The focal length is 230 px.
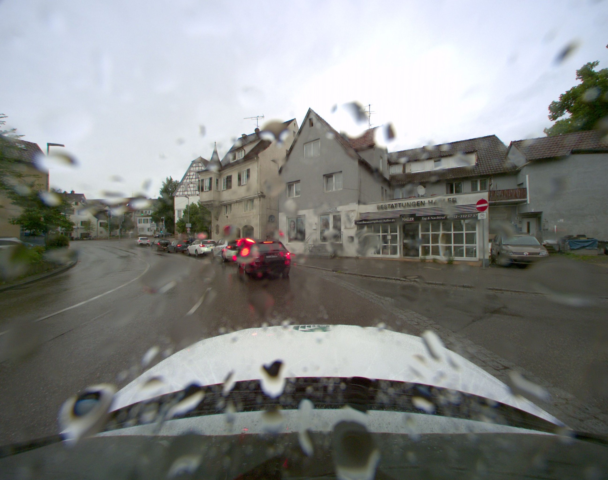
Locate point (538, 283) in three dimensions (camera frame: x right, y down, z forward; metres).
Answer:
(7.67, 1.49, 7.58)

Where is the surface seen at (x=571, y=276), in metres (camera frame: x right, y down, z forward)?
(10.14, 1.45, 8.78)

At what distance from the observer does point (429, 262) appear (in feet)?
40.6

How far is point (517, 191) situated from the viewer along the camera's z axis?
18352mm

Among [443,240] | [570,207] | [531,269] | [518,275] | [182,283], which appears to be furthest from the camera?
[570,207]

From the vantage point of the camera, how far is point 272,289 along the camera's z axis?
8244 millimetres

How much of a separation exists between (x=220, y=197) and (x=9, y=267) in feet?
60.4

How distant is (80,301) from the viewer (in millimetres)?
6093

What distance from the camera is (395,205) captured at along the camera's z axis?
14.3m

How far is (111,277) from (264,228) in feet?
43.9

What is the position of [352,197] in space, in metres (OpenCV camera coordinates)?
(3.14, -2.84, 16.03)

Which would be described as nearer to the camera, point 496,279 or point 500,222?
point 496,279

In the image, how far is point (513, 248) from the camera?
37.4 ft

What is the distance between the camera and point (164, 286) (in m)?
7.77

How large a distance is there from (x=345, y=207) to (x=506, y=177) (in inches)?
591

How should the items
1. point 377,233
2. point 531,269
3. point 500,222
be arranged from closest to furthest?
1. point 531,269
2. point 377,233
3. point 500,222

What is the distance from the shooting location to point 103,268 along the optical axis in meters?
13.1

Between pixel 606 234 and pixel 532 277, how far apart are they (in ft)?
48.6

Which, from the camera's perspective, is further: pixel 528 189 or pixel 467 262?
pixel 528 189

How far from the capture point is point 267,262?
8.26 metres

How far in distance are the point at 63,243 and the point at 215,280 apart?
14.7 m

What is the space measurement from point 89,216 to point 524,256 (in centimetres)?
9060
